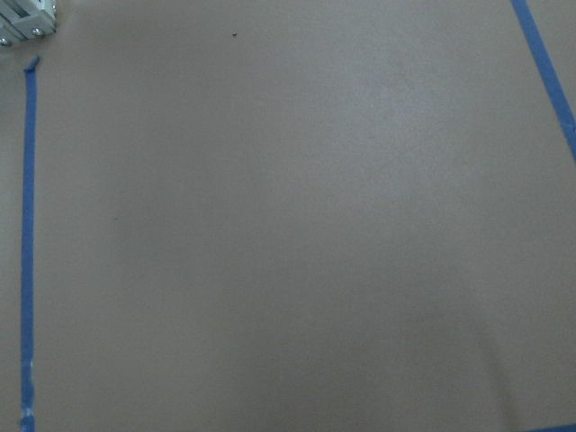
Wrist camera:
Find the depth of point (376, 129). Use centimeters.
around 29.9 centimeters
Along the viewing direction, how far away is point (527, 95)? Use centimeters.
around 28.7 centimeters
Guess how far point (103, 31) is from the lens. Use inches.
around 14.5 inches
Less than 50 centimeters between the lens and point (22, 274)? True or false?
true
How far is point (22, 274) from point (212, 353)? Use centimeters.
around 16.3 centimeters
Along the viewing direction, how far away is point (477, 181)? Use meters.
around 0.276 meters
